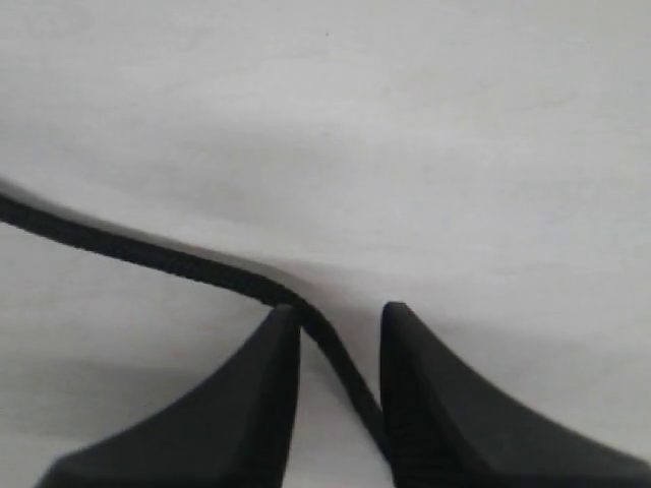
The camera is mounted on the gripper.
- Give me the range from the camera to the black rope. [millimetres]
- 148 millimeters
